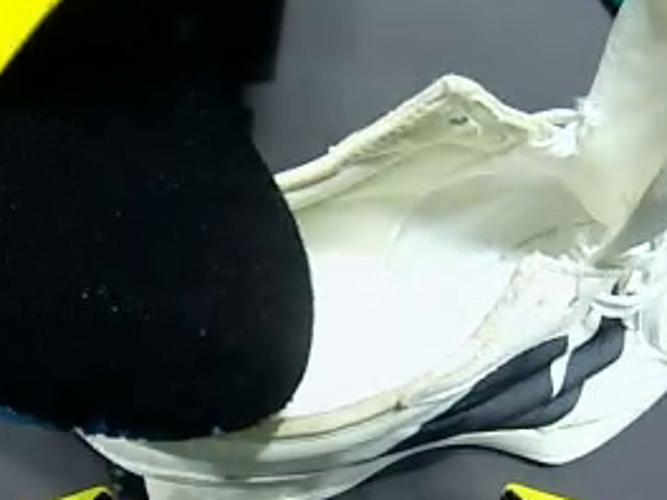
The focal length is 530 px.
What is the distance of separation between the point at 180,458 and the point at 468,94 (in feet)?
0.39

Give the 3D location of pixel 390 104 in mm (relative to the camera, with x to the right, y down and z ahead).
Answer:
(33, -83, 298)

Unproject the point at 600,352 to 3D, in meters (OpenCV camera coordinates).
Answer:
(0.087, 0.031, 0.156)

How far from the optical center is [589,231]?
0.15m

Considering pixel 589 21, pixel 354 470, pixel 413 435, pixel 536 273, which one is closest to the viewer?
pixel 536 273

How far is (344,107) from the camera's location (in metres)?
0.29

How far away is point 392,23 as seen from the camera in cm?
34.7

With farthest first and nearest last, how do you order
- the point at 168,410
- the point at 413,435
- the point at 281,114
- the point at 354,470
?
1. the point at 281,114
2. the point at 354,470
3. the point at 413,435
4. the point at 168,410

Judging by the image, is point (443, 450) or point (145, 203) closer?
point (145, 203)

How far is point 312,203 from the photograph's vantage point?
0.516 feet

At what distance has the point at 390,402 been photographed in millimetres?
116

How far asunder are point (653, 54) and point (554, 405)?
0.375ft

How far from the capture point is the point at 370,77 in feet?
1.02

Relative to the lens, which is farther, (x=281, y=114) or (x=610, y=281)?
(x=281, y=114)

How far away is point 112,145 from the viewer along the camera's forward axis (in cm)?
7.2

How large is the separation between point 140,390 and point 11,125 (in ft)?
0.12

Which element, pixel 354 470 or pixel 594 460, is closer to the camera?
pixel 354 470

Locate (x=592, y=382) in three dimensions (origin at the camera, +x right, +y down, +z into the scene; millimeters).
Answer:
(89, 43, 164)

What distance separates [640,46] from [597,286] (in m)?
0.07

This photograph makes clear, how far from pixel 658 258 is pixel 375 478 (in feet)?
0.42

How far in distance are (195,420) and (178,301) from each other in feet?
0.06

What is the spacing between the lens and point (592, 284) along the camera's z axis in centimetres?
12.6

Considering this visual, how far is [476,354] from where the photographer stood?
11.3 cm
